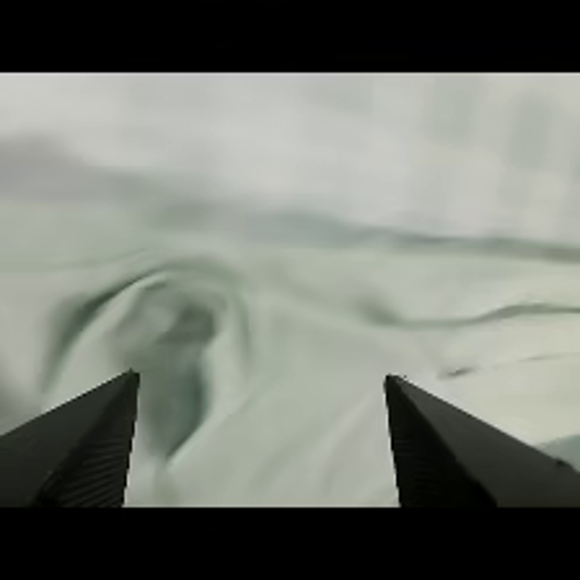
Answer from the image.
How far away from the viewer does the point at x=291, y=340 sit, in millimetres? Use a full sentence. Along the camera's viewing axis, the point at x=291, y=340 is 306 mm out.
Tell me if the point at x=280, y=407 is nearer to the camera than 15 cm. no
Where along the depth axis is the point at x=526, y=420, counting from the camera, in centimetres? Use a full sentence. The point at x=526, y=420 is at a depth of 49.8 cm.
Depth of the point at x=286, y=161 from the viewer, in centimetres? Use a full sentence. Looking through the camera, the point at x=286, y=161 is about 26.4 cm away.
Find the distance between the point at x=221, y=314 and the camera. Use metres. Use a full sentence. From the lens, the point at x=221, y=314 is about 0.274 m away.
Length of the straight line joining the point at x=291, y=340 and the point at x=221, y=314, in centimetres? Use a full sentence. The estimated distance from the point at x=221, y=314 to the point at x=291, y=340 is 4.7 cm.
